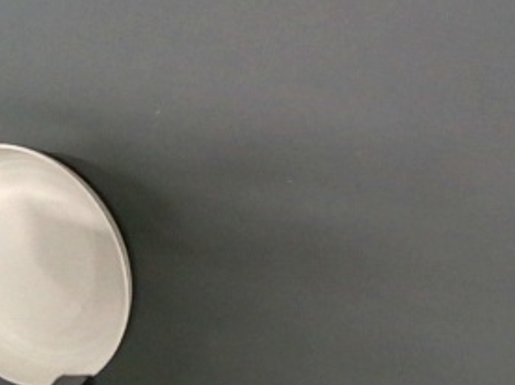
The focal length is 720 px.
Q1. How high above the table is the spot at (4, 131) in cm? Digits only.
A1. 0.0

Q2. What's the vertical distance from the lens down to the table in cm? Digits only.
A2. 44.7

